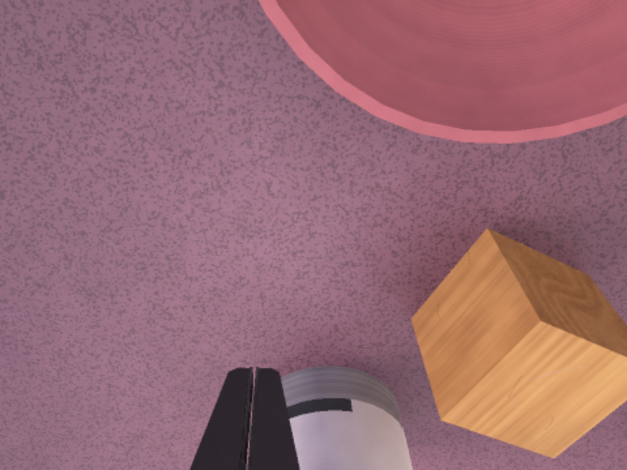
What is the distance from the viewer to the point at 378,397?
208 mm

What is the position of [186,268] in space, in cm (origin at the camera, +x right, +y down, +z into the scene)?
(-4.2, 1.1, 18.2)

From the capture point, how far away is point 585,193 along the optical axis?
17.5cm

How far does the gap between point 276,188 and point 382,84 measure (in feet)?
0.174

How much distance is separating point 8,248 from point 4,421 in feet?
0.288

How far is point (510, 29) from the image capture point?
0.449 ft

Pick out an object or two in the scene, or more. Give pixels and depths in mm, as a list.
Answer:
- block (527, 347): 150 mm

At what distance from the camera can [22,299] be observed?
18.6 centimetres

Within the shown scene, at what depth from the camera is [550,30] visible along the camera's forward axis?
136 mm

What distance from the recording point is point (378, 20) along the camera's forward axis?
13.0cm

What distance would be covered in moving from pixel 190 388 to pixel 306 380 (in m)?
0.046

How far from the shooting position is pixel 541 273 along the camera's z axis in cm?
17.2

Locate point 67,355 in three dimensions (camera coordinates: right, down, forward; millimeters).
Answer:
(-90, 44, 201)

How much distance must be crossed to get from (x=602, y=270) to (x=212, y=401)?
5.87 inches

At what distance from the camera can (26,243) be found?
17.3cm

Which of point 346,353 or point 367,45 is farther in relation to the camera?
point 346,353
